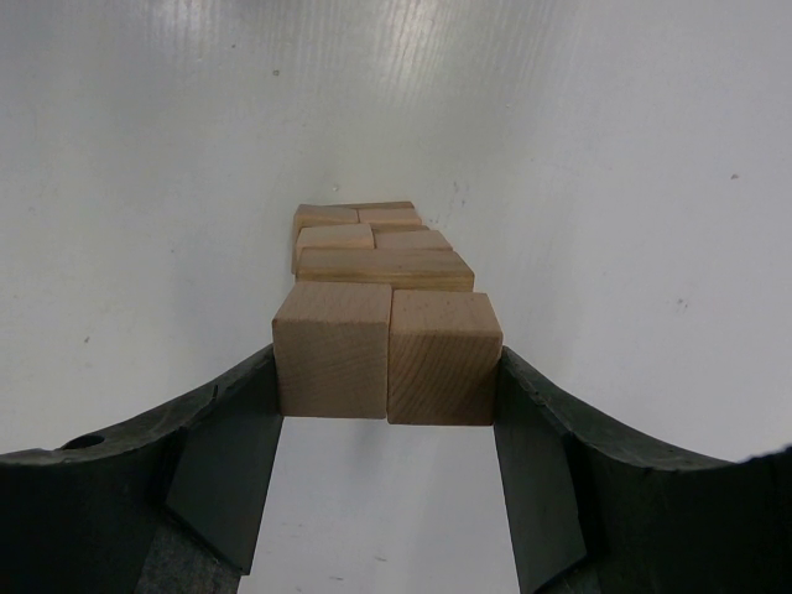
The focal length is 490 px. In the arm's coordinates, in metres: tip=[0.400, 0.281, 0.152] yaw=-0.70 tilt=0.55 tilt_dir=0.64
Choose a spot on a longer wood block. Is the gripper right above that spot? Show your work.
Longer wood block: pixel (402, 269)
Spot straight below the gripper: (388, 354)
Offset right in the image ≈ 0.007 m
Offset up in the image ≈ 0.019 m
Image right, in the arm's axes = (cos(yaw), sin(yaw)) = (cos(-0.70), sin(-0.70)) = (0.765, -0.644)
Image up, in the arm's axes = (-sin(yaw), cos(yaw)) = (0.644, 0.765)
Move = offset right × image right + offset up × image up = 0.007 × (0.765, -0.644) + 0.019 × (0.644, 0.765) = (0.018, 0.010) m
Target = tip + move = (0.400, 0.281) + (0.018, 0.010) = (0.418, 0.291) m
Distance to move = √(0.018² + 0.010²) = 0.021 m
Lined up (within 0.02 m)? 0.021 ≥ 0.02, so no
